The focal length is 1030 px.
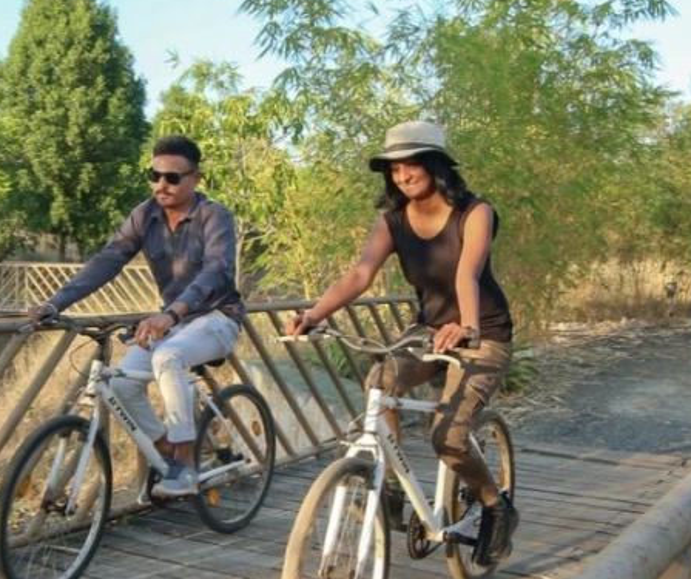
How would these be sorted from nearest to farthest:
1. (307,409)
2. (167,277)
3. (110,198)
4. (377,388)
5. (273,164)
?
(377,388), (167,277), (307,409), (273,164), (110,198)

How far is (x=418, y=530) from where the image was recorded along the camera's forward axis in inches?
130

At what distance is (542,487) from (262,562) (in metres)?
2.07

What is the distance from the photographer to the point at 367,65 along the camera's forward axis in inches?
346

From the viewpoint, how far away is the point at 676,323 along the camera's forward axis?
15.1 metres

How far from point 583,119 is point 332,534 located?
678 cm

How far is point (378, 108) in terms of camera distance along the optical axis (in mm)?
8778

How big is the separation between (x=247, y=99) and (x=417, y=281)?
7915 millimetres

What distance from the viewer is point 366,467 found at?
2949mm

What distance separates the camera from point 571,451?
6.56 metres

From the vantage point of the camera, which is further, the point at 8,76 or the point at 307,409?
the point at 8,76

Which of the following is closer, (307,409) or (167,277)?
(167,277)

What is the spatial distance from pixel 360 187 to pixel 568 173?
6.01 feet

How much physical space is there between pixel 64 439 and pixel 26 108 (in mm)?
26430

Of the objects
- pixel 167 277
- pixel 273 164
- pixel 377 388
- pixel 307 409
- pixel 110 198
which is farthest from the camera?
pixel 110 198

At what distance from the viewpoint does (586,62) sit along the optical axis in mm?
9116

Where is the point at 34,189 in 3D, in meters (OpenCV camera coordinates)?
(-8.28, -2.67, 27.15)

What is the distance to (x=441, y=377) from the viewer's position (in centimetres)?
416

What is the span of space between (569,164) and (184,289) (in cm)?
588

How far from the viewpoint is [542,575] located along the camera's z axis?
3989mm

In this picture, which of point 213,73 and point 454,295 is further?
point 213,73

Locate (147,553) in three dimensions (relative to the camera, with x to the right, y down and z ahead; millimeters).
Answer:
(-795, 1057, 4060)

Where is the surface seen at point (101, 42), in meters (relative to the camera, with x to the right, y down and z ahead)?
(-6.86, -6.91, 28.81)
